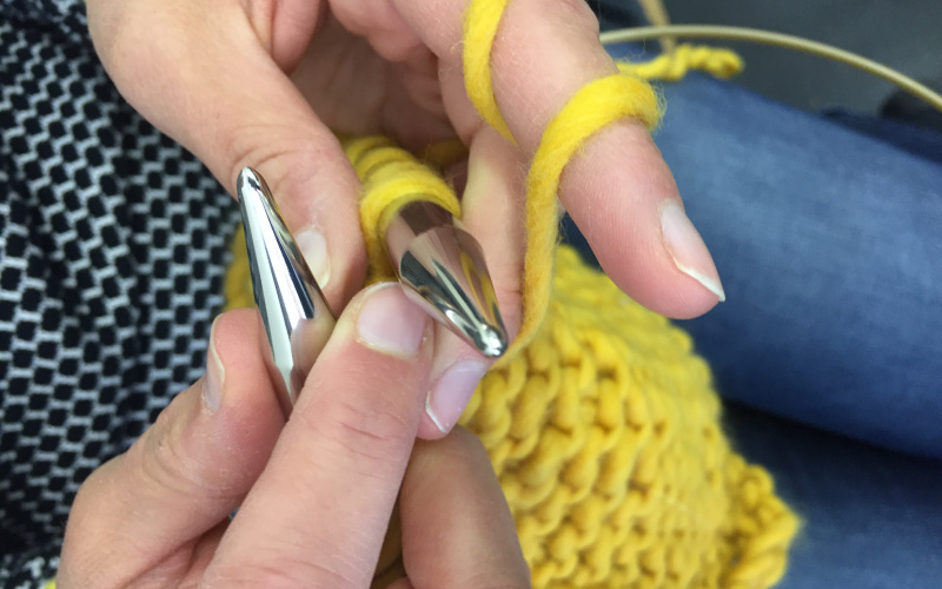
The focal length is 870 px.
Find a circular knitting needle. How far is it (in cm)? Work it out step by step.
Pixel: (283, 290)
Edges: (250, 167), (290, 410)
Span in pixels = sqrt((290 - 250)^2 + (410 - 167)^2) = 246 px
Actual span: about 3.6 cm
Distance = focal length * actual span / span in pixels = 870 * 3.6 / 246 = 12.7 cm
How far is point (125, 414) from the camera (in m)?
0.190
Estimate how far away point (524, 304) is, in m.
0.151
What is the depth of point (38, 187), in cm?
18.1
